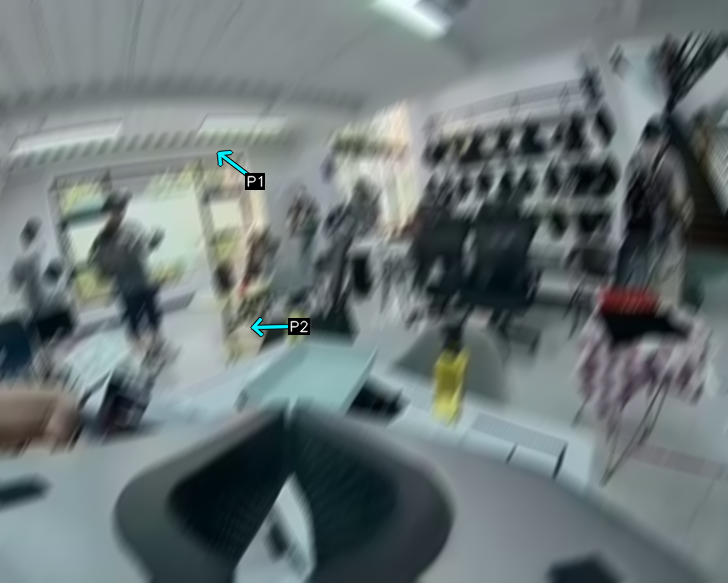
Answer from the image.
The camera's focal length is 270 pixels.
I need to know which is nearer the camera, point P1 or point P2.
Point P2.
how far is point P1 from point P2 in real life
3.51 m.
